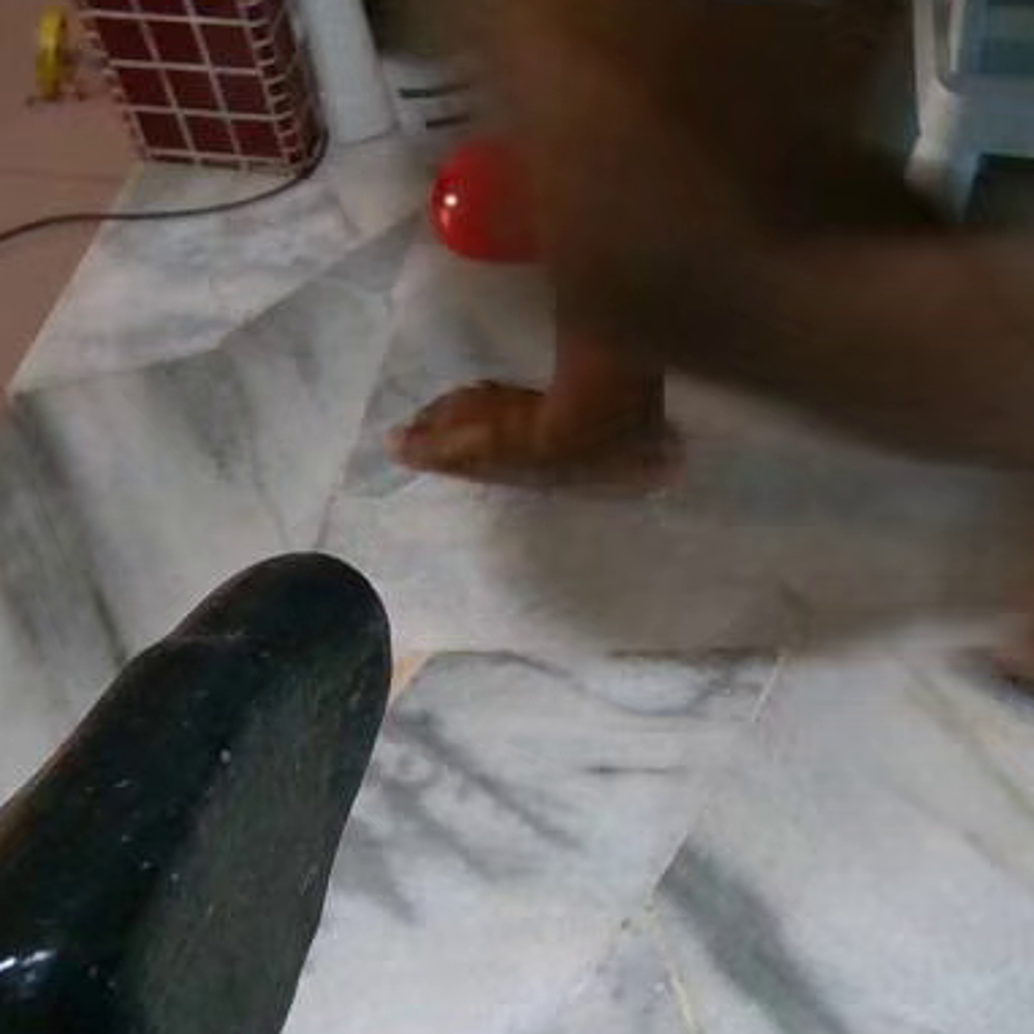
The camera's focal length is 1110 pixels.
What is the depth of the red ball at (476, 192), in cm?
109.2
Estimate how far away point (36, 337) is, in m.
0.986
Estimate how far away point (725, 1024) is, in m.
0.707
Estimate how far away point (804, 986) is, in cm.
72.0
